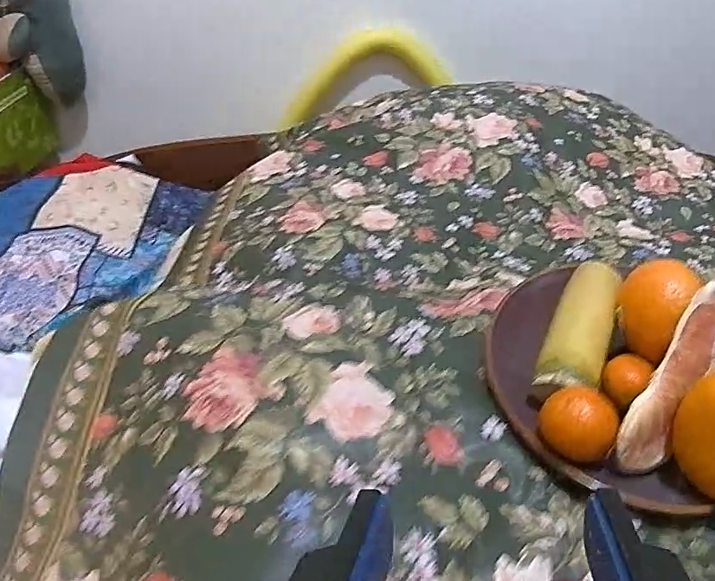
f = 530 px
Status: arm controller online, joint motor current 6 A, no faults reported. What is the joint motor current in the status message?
6 A
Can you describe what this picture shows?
A gripper points toward a bed covered with a dark green floral cloth, with a plate of oranges and other food on the right, a patchwork quilt on the left and a curved yellow object by the wall behind.
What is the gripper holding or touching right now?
The gripper doesn't appear to be holding anything; its jaws are open and empty.
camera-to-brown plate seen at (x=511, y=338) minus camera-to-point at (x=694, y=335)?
7.0 centimeters.
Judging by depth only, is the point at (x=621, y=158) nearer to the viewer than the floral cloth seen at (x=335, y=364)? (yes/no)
No.
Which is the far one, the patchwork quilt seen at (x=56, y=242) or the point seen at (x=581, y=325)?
The patchwork quilt.
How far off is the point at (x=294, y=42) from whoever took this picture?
135.3 centimeters.
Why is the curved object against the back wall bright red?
The curved object by the back wall is yellow, not red.
